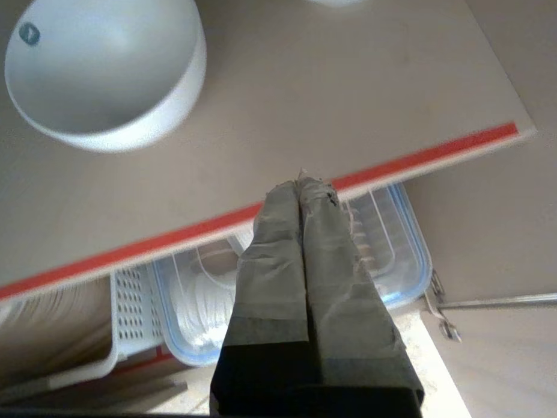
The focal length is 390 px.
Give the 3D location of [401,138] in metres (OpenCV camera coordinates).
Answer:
(0.079, -0.045, 0.251)

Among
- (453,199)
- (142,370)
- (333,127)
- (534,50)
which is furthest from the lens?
(142,370)

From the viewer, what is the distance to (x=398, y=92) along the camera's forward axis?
260 mm

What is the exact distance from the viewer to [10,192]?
274 mm

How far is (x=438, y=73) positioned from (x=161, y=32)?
0.187 meters

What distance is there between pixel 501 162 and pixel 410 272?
0.175 meters

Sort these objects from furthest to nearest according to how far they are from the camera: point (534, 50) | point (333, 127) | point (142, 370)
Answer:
point (142, 370) → point (333, 127) → point (534, 50)

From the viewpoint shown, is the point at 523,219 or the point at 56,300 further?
the point at 56,300

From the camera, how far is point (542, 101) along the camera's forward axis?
21.1 cm

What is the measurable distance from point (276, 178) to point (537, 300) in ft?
0.694

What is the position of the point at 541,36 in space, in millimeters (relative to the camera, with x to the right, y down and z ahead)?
(132, -86, 196)

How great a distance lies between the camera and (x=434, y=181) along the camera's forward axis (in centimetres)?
39.7

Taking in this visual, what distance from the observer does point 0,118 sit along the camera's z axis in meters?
0.291

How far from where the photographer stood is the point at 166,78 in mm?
267

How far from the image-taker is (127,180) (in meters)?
0.266

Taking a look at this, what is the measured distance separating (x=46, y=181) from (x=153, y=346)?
0.390 metres

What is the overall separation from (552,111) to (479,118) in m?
0.042

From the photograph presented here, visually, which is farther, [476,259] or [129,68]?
[476,259]

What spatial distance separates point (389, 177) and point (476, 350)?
326 mm

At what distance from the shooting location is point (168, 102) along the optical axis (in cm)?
21.5

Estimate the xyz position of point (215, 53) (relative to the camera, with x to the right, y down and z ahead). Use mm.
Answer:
(-47, -116, 287)

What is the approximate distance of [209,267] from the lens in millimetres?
463
